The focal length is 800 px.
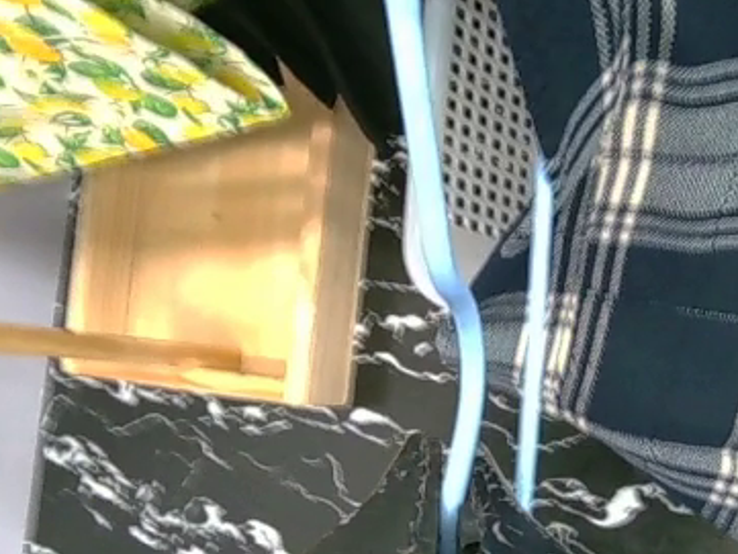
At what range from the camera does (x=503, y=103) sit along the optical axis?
0.48 m

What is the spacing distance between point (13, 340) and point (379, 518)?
40.6cm

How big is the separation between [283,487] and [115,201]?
27.1 cm

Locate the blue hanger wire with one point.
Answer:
[424, 164]

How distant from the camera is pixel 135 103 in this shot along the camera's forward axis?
0.41m

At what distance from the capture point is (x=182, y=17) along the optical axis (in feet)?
1.16

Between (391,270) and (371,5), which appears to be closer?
(371,5)

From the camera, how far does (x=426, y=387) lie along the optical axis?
1.764 feet

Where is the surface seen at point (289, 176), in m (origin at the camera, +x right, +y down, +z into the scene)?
(-0.058, -0.074, 0.619)

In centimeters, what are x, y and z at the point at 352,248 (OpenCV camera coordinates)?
(-1.0, -1.9, 56.8)

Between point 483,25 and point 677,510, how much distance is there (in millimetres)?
301

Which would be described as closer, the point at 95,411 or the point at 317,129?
the point at 317,129

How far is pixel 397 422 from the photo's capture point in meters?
0.55

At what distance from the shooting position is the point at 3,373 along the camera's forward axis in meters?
0.71

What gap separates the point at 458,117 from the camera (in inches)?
17.80

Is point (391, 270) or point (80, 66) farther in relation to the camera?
point (391, 270)

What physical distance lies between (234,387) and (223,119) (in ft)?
0.71

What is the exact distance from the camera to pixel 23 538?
0.73m
